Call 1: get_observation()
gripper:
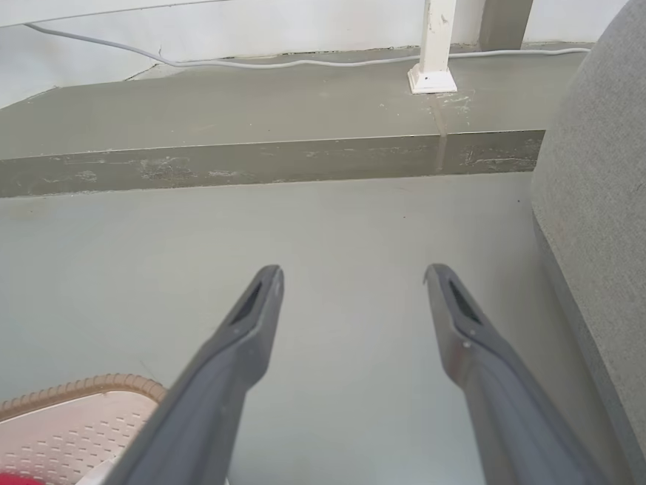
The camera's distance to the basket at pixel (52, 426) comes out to 25.7 centimeters.
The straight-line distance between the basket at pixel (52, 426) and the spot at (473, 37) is 89.2 centimeters.
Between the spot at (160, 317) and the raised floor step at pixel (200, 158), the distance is 24.5 centimeters.
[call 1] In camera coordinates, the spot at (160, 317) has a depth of 44.2 centimeters.
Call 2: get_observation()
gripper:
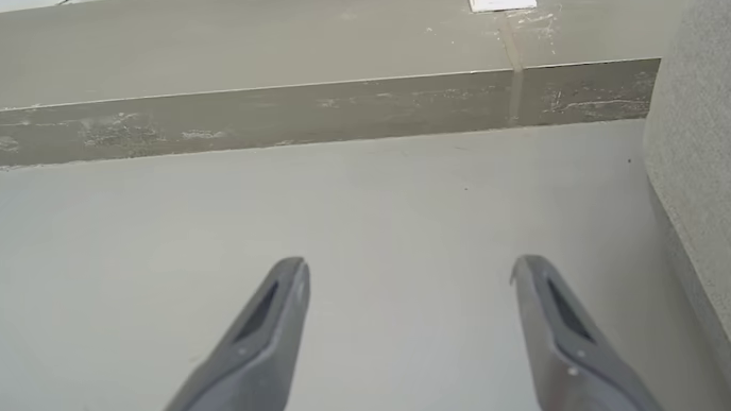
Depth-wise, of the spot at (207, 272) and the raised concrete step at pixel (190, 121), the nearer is the spot at (207, 272).
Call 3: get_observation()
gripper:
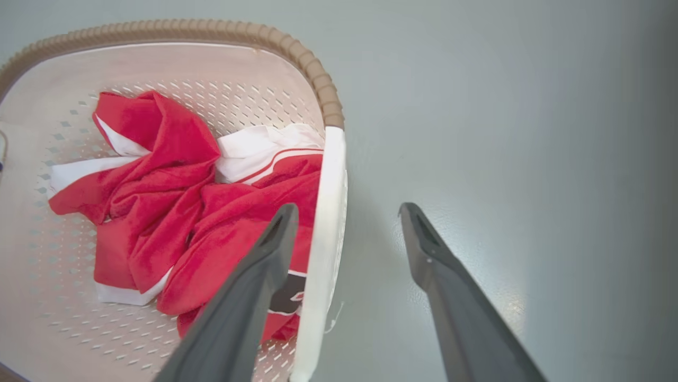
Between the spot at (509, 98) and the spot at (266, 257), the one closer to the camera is the spot at (266, 257).
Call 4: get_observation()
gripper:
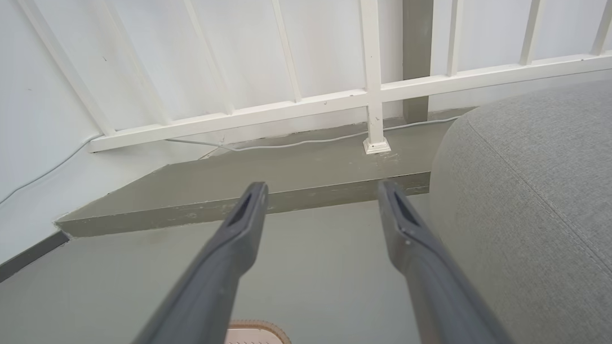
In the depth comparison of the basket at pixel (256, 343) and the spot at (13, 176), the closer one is the basket at pixel (256, 343).
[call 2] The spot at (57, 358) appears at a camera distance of 43.2 centimeters.
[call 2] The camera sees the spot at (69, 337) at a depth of 44.4 centimeters.
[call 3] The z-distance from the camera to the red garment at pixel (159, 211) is 22.3 centimeters.
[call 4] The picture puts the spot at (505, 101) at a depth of 40.0 centimeters.
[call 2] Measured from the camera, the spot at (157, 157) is 59.2 centimeters away.
